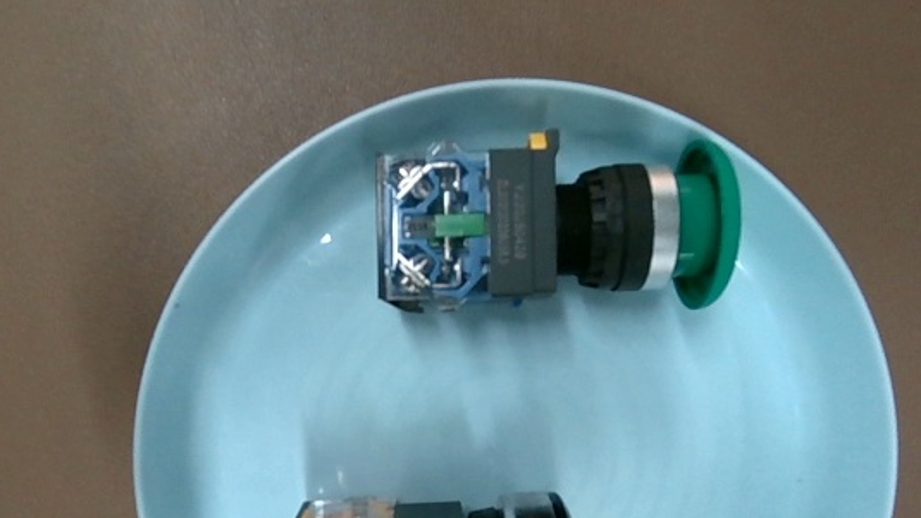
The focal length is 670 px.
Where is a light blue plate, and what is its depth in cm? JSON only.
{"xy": [713, 444], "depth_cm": 17.7}
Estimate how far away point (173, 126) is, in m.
0.178
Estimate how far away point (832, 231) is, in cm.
17.4
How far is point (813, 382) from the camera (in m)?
0.169
